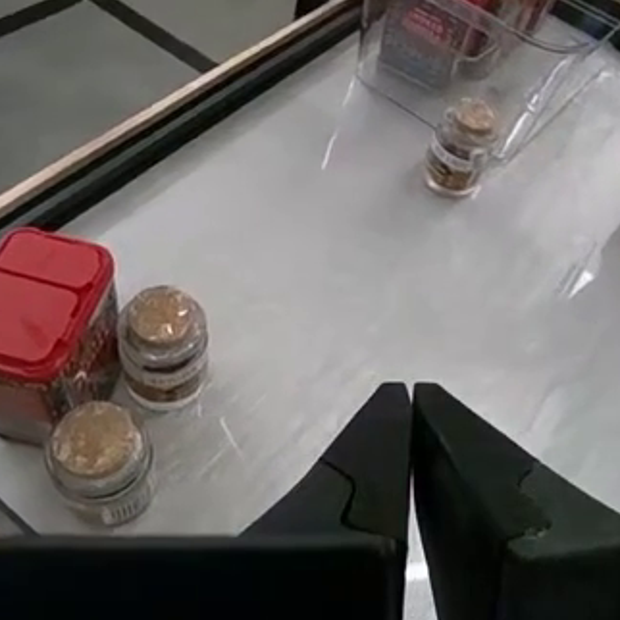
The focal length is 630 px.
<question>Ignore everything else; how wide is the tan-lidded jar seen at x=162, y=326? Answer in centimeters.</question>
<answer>Width-wise, the tan-lidded jar seen at x=162, y=326 comes in at 3.8 cm.</answer>
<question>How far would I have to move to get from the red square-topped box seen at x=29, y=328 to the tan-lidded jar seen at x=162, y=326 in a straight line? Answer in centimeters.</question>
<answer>The red square-topped box seen at x=29, y=328 and the tan-lidded jar seen at x=162, y=326 are 5.4 cm apart.</answer>
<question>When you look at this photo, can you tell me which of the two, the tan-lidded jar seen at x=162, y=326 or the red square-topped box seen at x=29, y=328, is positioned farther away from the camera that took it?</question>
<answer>As for the tan-lidded jar seen at x=162, y=326 and the red square-topped box seen at x=29, y=328, the farther away is the tan-lidded jar.</answer>
